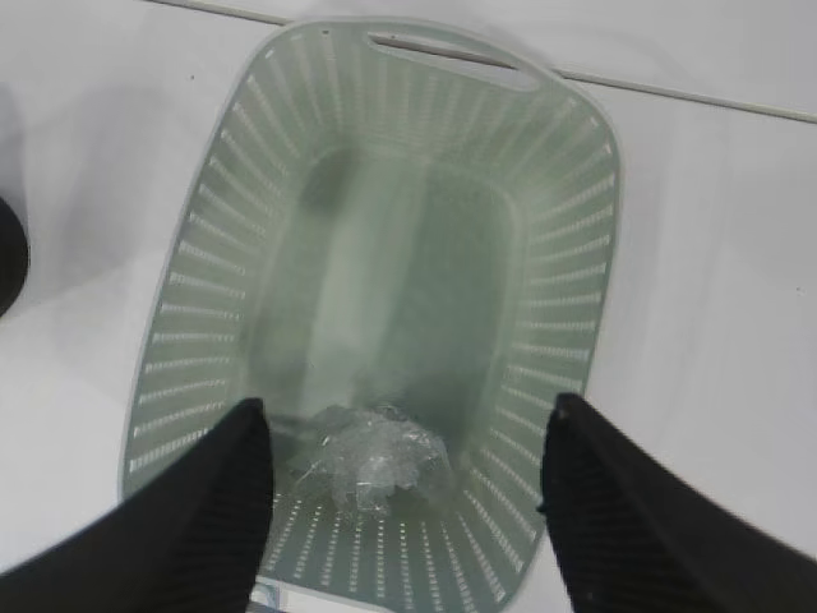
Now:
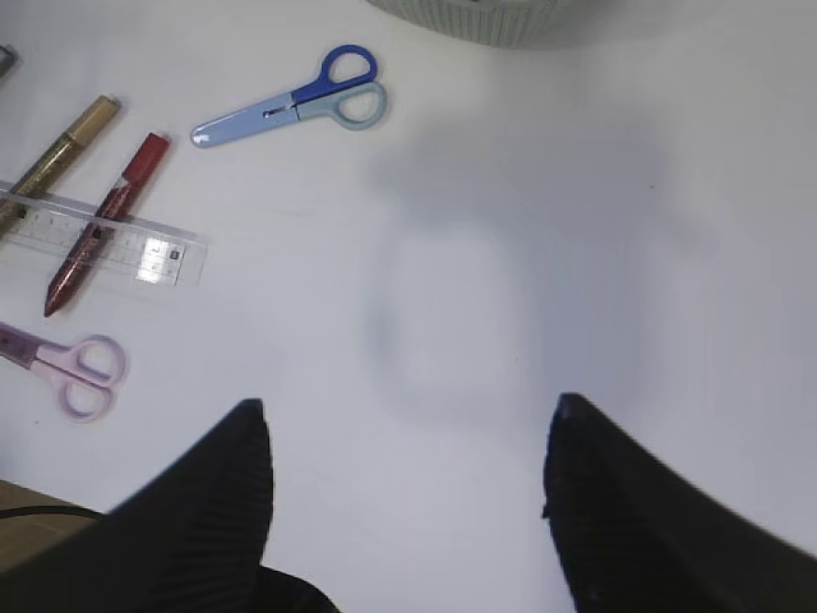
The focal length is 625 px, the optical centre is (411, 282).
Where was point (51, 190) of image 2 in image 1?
out of view
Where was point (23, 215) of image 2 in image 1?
out of view
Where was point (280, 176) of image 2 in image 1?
out of view
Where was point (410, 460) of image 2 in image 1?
out of view
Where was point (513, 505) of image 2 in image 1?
out of view
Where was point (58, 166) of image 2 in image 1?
out of view
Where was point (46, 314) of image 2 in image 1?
out of view
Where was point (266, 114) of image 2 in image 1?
out of view
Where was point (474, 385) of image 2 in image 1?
out of view
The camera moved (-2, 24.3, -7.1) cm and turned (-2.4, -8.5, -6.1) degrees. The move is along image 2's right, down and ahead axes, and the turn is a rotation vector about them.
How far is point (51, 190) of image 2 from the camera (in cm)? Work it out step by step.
Match in image 1: out of view, so can't triangulate
Depth by eye: about 40.4 cm
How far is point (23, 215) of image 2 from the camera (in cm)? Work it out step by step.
Match in image 1: out of view, so can't triangulate
Depth by eye: about 39.6 cm
